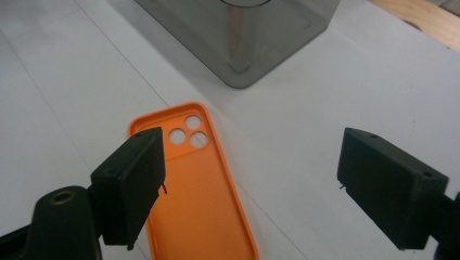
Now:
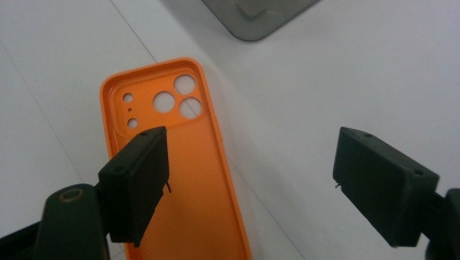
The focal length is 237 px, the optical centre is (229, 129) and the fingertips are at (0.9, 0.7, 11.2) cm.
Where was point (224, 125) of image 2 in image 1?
[226, 151]
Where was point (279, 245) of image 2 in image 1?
[280, 244]
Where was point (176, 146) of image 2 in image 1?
[188, 169]
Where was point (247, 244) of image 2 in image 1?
[255, 245]
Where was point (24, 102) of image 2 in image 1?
[62, 143]
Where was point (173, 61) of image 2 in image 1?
[183, 104]
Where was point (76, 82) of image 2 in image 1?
[105, 126]
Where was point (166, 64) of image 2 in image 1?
[178, 107]
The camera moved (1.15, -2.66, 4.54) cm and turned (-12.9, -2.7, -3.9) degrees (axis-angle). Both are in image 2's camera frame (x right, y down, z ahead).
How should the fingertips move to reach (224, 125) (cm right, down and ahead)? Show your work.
Match in image 1: (226, 151)
Lens distortion: small
Corrected for the turn = (226, 151) rotated by (12.9, 2.7, 3.9) degrees = (238, 98)
Shift in y = 98 - 125 = -27 px
Pixels from centre = 98 - 129 = -31 px
Depth = (focal length · move down - pixels from centre · move ahead) / shift = (237 · (-2.66) - (-31) · 4.54) / (-27) = (-630.42 - (-140.74)) / (-27) = -489.68 / (-27) = 18.1 cm
Right of the camera = (x - centre x) · depth / focal length = (224 - 229) · 18.1 / 237 = -0.4 cm
Down from the camera = (y - centre y) · depth / focal length = (125 - 129) · 18.1 / 237 = -0.3 cm
Offset = (right, down, depth) - fingertips = (-0.4, -0.3, 18.1) - (0.9, 0.7, 11.2) = (-1.3, -1.0, 6.9) cm
Is that point where the fingertips would close? no
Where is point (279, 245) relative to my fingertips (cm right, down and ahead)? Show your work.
Match in image 1: (280, 244)
Lens distortion: small
Corrected for the turn = (280, 244) rotated by (12.9, 2.7, 3.9) degrees = (282, 188)
Shift in y = 188 - 245 = -57 px
Pixels from centre = 188 - 129 = 59 px
Depth = (focal length · move down - pixels from centre · move ahead) / shift = (237 · (-2.66) - 59 · 4.54) / (-57) = (-630.42 - 267.86) / (-57) = -898.28 / (-57) = 15.8 cm
Right of the camera = (x - centre x) · depth / focal length = (279 - 229) · 15.8 / 237 = 3.3 cm
Down from the camera = (y - centre y) · depth / focal length = (245 - 129) · 15.8 / 237 = 7.7 cm
Offset = (right, down, depth) - fingertips = (3.3, 7.7, 15.8) - (0.9, 0.7, 11.2) = (2.4, 7.0, 4.6) cm
Is that point where the fingertips would close? no
